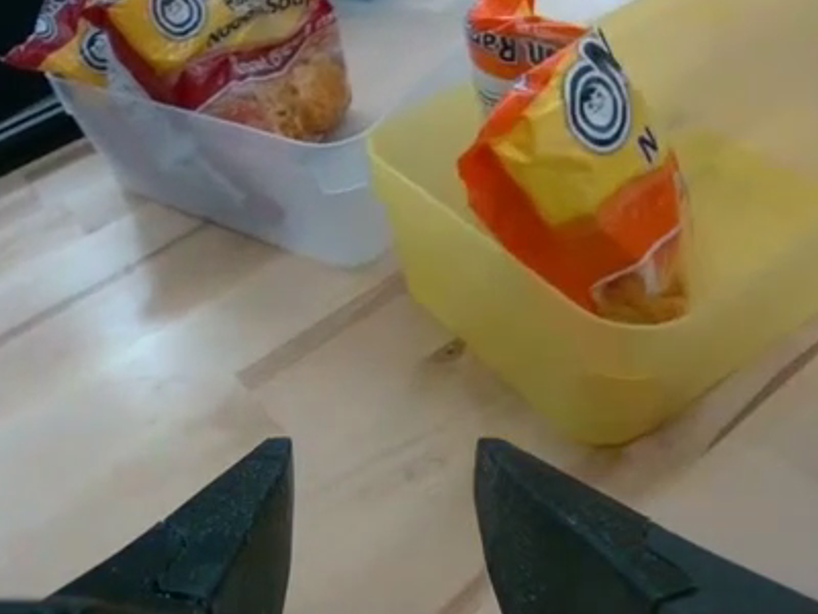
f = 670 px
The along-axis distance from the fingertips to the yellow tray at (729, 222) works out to 17 cm.
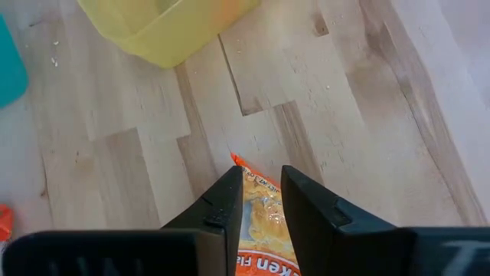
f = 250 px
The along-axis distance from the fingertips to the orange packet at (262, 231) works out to 3 cm.
